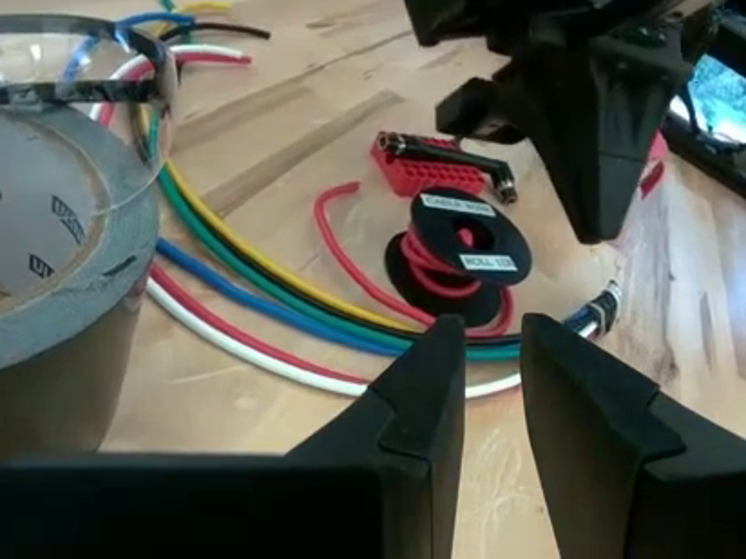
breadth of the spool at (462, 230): 5cm
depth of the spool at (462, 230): 29cm
